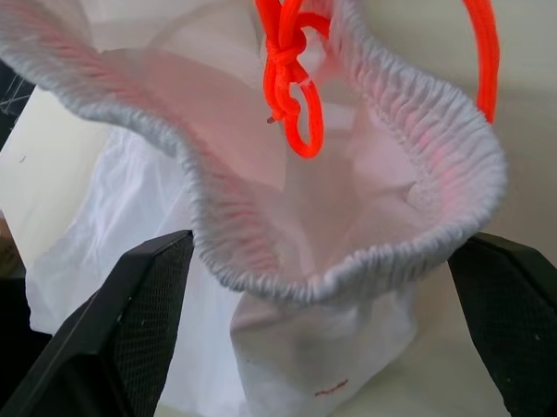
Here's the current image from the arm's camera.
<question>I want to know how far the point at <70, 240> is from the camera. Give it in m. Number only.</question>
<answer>0.281</answer>
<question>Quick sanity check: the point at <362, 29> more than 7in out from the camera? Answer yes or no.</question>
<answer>No</answer>
